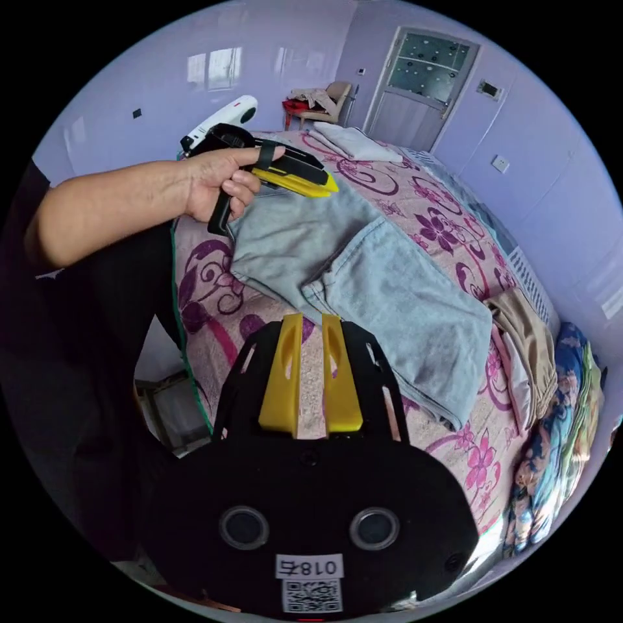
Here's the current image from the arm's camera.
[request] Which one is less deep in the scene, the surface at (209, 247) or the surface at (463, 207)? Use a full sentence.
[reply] Between the surface at (209, 247) and the surface at (463, 207), the one more in the foreground is the surface at (209, 247).
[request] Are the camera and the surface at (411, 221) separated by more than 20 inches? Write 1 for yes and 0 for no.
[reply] 0
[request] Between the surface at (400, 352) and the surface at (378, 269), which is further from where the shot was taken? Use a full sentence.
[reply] Of the two, the surface at (378, 269) and the surface at (400, 352), the farther is the surface at (378, 269).
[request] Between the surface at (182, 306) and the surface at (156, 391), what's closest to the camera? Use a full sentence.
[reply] From the camera's viewpoint, the closer of the surface at (182, 306) and the surface at (156, 391) is the surface at (182, 306).
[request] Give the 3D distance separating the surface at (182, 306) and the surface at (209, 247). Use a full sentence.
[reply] The surface at (209, 247) lies at a distance from the surface at (182, 306) of about 4 inches.
